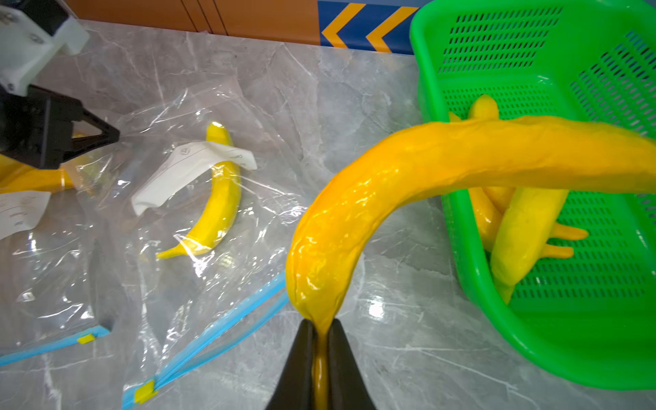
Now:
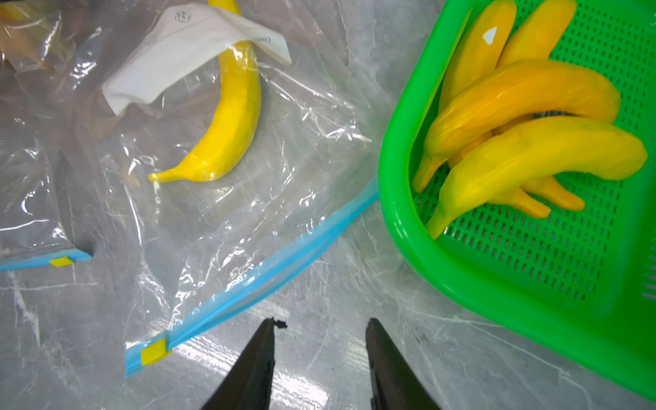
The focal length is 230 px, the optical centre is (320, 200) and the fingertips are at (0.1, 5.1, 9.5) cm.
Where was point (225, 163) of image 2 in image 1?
[211, 240]
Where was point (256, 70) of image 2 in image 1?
[229, 178]
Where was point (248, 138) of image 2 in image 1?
[230, 219]
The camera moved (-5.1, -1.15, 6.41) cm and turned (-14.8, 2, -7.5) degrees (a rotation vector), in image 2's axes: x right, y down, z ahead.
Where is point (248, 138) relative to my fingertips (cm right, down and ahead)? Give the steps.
Match in image 1: (230, 219)
Lens distortion: small
With the camera's turn undone = (230, 219) rotated by (14.8, -2, 7.5) degrees = (221, 146)
Shift in x = 221 − 248 = -27 px
Pixels from centre = 221 − 320 = -99 px
Depth = (focal length × move right − pixels from centre × move ahead) ÷ shift = (230 × (-5.1) − (-99) × 6.41) ÷ (-27) = (-1173 − (-634.59)) ÷ (-27) = -538.41 ÷ (-27) = 19.9 cm
Right of the camera ≈ -6.3 cm
Down from the camera ≈ -5.0 cm
Offset = (right, down, depth) − fingertips = (-6.3, -5.0, 19.9) − (0.1, 5.1, 9.5) = (-6.4, -10.1, 10.4) cm
Between the fingers? no
